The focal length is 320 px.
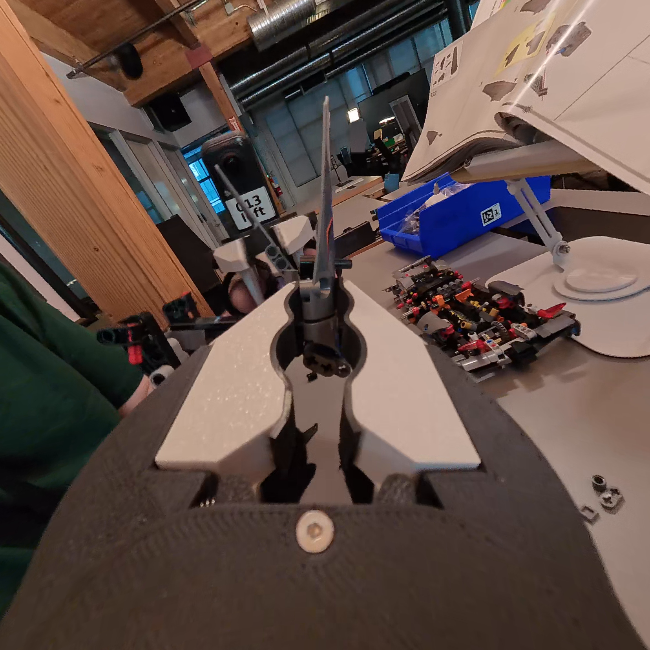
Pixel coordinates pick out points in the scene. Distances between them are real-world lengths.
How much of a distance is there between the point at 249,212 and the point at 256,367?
187 mm

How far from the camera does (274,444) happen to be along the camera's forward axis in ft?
0.231

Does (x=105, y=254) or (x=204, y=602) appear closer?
(x=204, y=602)

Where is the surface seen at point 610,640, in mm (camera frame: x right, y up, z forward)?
(38, -42, 45)

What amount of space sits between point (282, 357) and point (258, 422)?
30 millimetres

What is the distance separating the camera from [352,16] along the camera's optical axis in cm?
452.1

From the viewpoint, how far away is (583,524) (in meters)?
0.057

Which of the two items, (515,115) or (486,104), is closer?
(515,115)

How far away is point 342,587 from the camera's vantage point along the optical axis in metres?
0.045

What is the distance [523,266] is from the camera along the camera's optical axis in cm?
46.1

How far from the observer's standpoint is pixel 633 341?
287 mm

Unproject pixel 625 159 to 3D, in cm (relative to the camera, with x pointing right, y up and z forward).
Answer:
(19.0, 10.5, 20.1)

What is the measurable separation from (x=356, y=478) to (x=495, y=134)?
35.4cm

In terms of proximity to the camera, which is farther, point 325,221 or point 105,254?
point 105,254

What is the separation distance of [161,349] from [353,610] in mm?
167

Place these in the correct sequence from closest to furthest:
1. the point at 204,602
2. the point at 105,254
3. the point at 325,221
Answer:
the point at 204,602 < the point at 325,221 < the point at 105,254

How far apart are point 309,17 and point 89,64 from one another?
8.640 ft

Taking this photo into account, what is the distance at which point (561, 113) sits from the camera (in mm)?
222

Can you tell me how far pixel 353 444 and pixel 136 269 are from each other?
0.823m

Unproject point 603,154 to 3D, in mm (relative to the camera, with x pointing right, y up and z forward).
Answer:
(182, 112, 207)

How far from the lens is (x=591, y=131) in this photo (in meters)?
0.212

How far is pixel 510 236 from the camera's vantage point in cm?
56.9

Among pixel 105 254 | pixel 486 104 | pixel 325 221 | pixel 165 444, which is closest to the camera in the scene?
pixel 165 444
